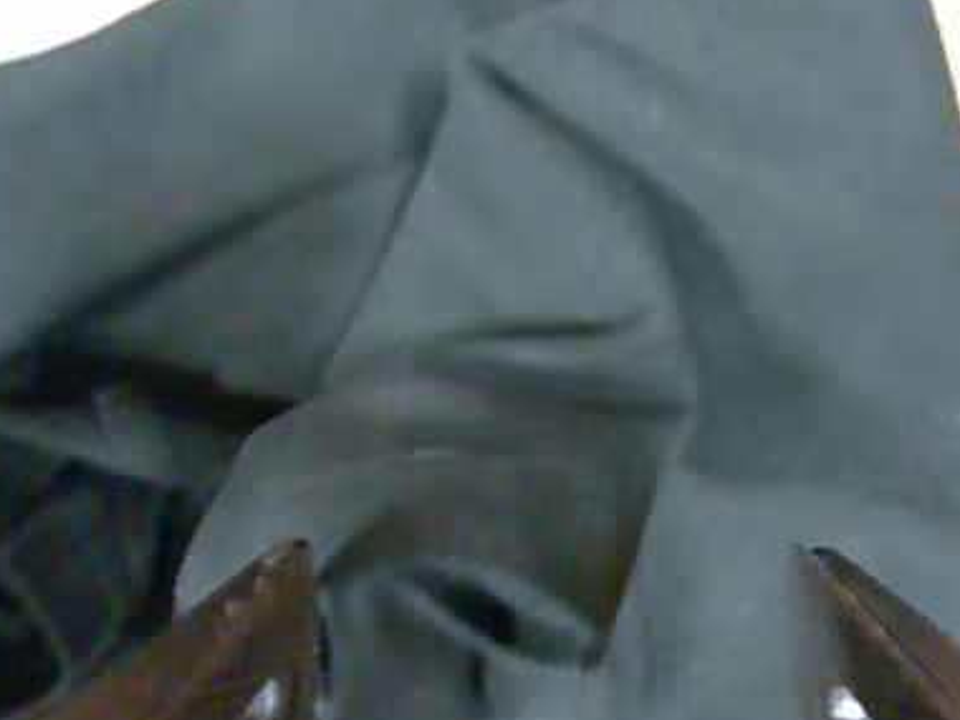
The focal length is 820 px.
- In gripper-forward terms, how far away is the dark fabric seen at (478, 210) from the tips? Measure in centimetres. Tell me briefly.
- I'd say 8.8 centimetres.
- Looking at the wrist camera feed, what's the up/down separation between the dark fabric seen at (478, 210) and the gripper's pointing line? Measure in centimetres. Tell me briefly.
- Offset is 1.4 centimetres up.
- Is the dark fabric seen at (478, 210) on the gripper's right or left side? Tell me briefly.
- My answer: left.
